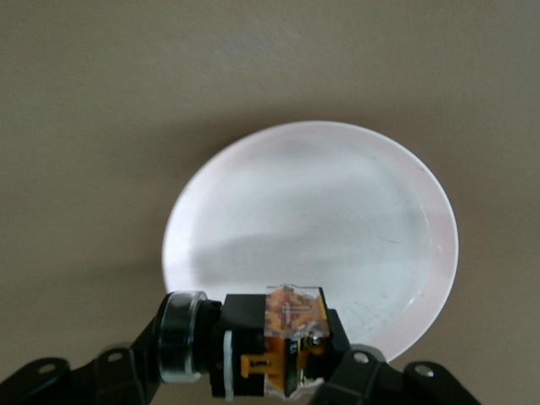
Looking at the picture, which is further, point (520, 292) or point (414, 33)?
point (520, 292)

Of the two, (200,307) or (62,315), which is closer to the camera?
(200,307)

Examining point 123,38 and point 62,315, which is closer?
point 123,38

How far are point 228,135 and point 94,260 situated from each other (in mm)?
126

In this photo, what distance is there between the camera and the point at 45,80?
7.38 inches

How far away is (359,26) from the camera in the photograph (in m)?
0.180

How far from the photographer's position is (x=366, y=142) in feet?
0.611

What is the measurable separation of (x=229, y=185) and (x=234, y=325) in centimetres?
10.1

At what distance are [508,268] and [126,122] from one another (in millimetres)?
271

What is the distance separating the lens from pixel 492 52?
0.606ft

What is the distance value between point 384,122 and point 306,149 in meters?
0.050

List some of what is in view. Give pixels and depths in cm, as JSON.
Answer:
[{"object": "plate", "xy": [321, 211], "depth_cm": 21.0}, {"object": "switch", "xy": [270, 338], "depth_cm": 11.7}]

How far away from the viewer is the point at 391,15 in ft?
0.586

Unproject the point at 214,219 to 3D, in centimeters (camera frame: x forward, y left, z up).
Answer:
(20.9, 3.5, -1.1)

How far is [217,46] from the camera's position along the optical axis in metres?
0.183

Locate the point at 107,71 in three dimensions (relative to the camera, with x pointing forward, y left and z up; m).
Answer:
(0.186, 0.093, 0.075)

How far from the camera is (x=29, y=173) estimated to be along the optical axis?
0.668 feet

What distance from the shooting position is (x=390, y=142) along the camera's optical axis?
0.181 m
